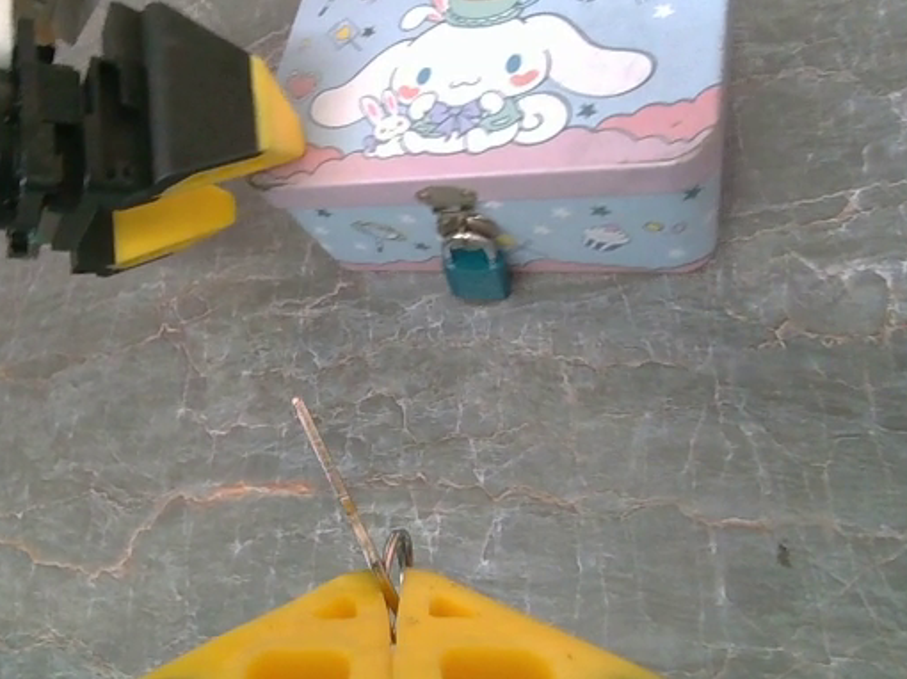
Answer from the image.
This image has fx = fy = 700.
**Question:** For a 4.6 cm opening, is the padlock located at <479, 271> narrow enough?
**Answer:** Yes

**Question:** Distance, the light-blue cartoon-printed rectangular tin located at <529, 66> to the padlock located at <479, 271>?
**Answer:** Approx. 7.7 cm

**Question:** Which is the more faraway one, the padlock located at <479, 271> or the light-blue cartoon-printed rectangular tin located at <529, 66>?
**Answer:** The padlock

